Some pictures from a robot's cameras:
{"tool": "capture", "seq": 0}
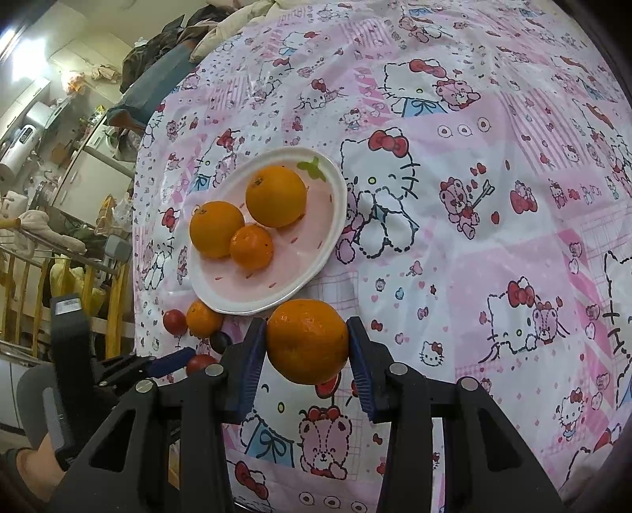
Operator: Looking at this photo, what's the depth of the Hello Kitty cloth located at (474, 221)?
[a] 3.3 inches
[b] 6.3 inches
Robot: b
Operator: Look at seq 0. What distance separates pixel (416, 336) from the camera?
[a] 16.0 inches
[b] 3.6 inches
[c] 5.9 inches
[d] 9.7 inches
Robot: c
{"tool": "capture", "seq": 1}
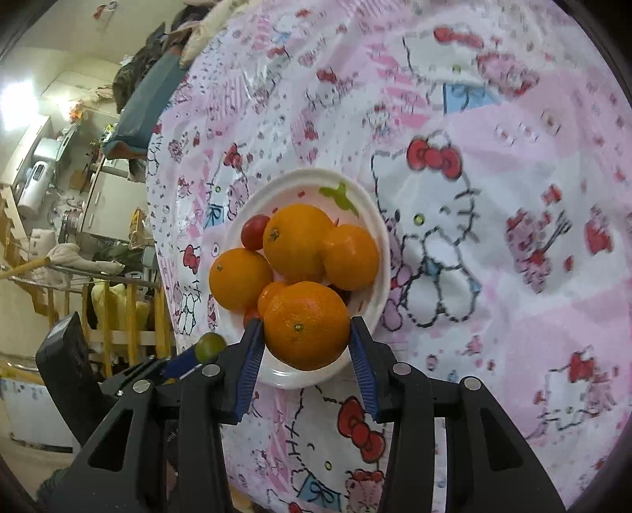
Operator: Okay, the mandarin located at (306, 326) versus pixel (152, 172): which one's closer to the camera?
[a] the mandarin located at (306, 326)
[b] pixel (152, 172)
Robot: a
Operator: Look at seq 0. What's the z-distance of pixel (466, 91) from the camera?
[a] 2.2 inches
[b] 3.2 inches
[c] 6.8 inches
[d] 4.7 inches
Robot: c
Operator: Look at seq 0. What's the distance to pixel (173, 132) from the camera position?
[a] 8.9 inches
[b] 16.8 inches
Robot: b
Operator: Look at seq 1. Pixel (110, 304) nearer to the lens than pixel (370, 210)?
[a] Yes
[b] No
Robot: b
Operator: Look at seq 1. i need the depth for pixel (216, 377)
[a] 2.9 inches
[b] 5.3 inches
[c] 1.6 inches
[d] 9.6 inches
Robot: a
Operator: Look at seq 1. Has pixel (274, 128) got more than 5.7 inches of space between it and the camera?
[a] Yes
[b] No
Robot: a
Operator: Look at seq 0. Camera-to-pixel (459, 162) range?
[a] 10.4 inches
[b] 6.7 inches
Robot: b
